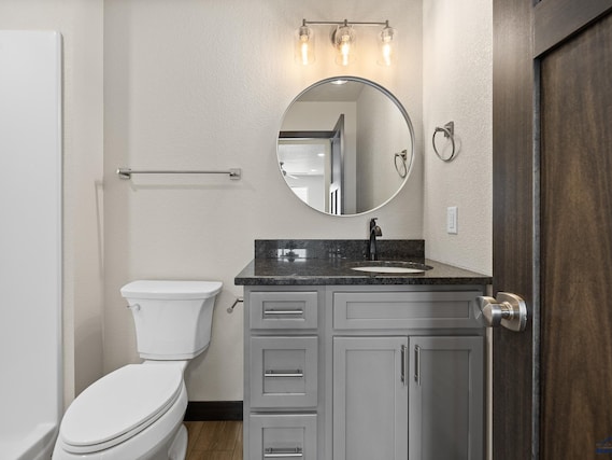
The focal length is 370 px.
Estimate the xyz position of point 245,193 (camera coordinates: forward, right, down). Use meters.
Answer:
(1.99, -0.33, -0.20)

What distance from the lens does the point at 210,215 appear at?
1.98m

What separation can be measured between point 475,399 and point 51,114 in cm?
208

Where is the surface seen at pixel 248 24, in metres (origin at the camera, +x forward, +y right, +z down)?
(1.96, -0.31, -1.10)

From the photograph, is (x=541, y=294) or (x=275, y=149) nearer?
(x=541, y=294)

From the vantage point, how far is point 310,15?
1978mm

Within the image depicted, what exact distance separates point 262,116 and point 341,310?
116 cm

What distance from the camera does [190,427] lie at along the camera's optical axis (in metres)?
1.93

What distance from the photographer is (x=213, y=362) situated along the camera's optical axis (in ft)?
6.53

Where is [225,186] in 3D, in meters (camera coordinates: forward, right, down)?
(1.98, -0.44, -0.23)

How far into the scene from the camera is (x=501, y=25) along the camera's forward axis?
2.26 ft

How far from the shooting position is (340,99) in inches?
78.4

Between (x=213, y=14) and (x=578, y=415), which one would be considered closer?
(x=578, y=415)

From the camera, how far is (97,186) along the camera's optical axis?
190 cm

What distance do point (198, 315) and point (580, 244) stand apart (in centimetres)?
154

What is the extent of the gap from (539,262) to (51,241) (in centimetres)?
182

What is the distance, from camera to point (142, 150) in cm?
196

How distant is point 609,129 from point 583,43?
0.13m

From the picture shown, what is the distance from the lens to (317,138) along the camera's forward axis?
200 cm

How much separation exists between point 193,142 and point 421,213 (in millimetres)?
1297

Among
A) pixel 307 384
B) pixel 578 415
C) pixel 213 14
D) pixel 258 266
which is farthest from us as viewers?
pixel 213 14

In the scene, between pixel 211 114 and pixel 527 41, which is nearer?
pixel 527 41

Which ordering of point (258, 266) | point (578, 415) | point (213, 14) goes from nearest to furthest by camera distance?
point (578, 415), point (258, 266), point (213, 14)
